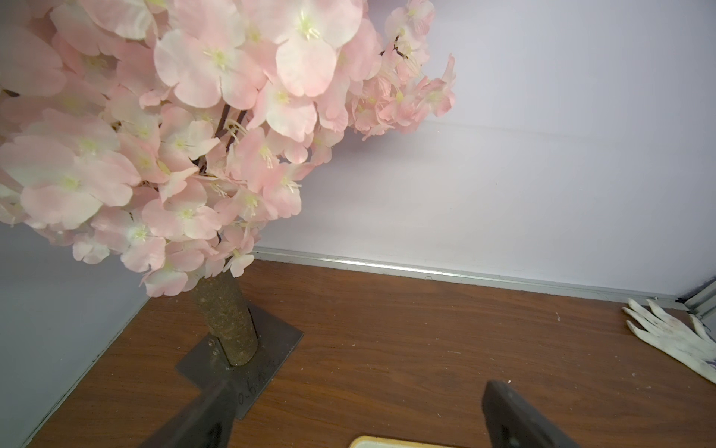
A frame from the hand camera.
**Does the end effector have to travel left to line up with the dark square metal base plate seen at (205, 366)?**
Yep.

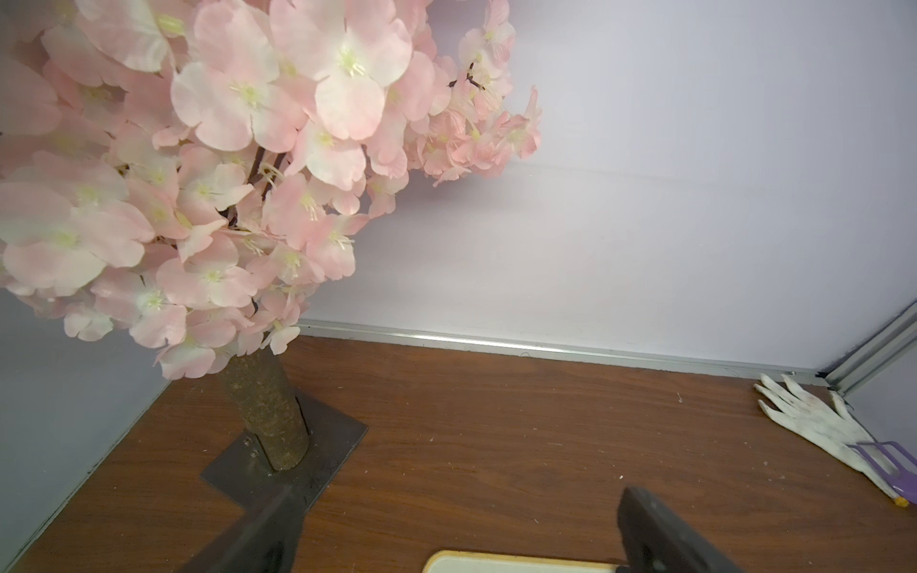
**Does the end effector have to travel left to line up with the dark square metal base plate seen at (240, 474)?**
Yep.

